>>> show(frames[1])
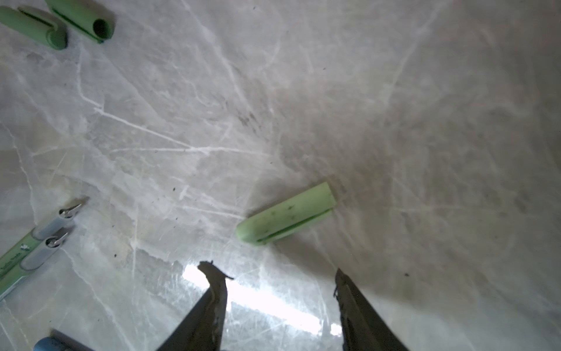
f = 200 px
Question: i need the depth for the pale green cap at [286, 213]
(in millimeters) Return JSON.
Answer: {"value_mm": 116}

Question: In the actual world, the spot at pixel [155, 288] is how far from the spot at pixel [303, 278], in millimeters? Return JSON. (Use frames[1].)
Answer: {"value_mm": 104}

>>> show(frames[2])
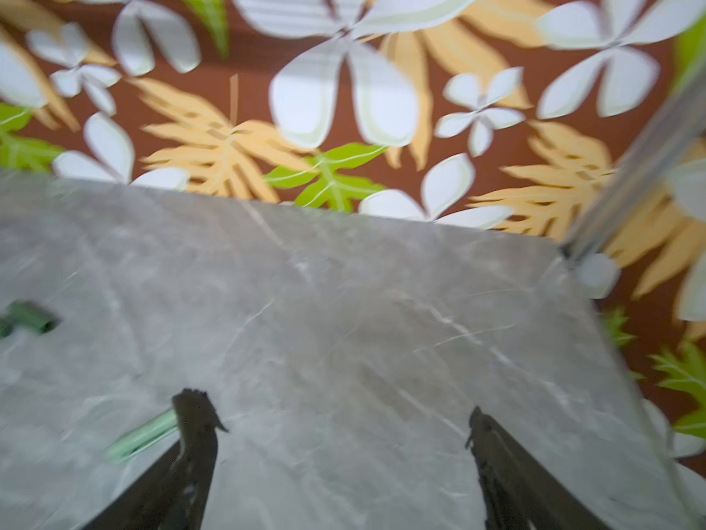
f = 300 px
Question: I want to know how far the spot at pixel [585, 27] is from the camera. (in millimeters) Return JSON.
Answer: {"value_mm": 303}

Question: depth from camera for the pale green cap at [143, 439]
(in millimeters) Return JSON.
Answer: {"value_mm": 252}

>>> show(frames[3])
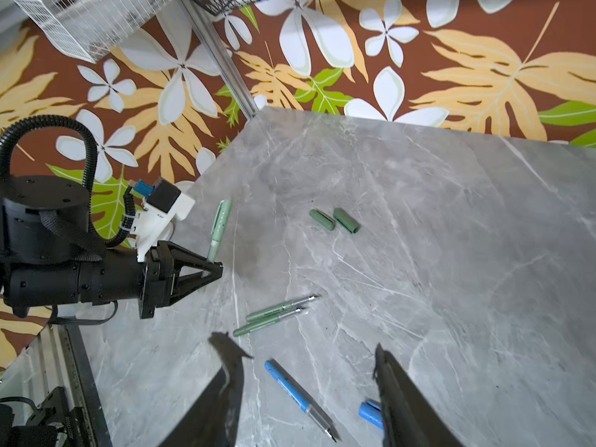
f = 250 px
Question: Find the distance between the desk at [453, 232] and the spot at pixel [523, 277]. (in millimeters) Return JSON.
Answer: {"value_mm": 89}

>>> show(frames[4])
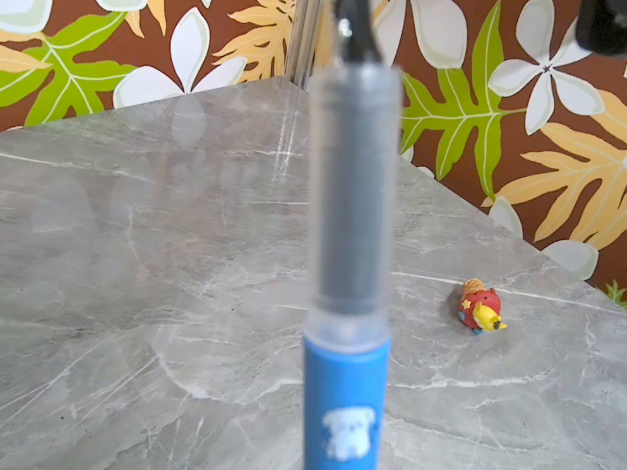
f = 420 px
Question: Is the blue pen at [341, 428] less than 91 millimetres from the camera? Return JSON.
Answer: {"value": true}

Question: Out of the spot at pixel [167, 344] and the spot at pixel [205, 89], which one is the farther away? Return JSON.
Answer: {"value": "spot at pixel [205, 89]"}

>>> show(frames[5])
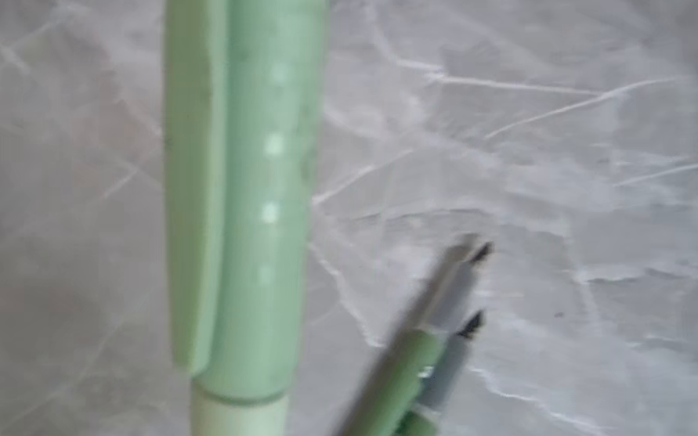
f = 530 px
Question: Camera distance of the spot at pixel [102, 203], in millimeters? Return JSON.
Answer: {"value_mm": 160}

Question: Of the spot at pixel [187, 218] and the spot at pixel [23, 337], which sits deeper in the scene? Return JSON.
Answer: {"value": "spot at pixel [23, 337]"}

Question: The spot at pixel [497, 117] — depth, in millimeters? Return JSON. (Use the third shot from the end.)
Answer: {"value_mm": 386}

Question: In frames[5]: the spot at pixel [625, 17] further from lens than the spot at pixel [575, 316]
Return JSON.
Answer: {"value": true}

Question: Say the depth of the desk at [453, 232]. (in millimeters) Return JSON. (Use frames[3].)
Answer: {"value_mm": 346}

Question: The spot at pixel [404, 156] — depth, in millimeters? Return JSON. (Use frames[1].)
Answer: {"value_mm": 105}

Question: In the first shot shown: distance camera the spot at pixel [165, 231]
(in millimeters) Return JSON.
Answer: {"value_mm": 135}

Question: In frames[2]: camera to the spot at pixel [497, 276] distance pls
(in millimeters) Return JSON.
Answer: {"value_mm": 405}

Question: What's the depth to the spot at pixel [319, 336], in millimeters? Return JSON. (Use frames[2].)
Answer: {"value_mm": 327}

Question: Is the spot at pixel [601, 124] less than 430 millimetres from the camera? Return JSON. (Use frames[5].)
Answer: {"value": true}

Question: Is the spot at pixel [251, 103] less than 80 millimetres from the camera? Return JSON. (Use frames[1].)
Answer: {"value": false}

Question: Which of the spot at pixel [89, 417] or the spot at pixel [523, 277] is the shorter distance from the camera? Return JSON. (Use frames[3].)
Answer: {"value": "spot at pixel [523, 277]"}

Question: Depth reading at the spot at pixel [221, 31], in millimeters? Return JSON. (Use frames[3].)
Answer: {"value_mm": 648}

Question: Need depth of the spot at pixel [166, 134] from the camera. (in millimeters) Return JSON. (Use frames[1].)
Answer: {"value_mm": 133}

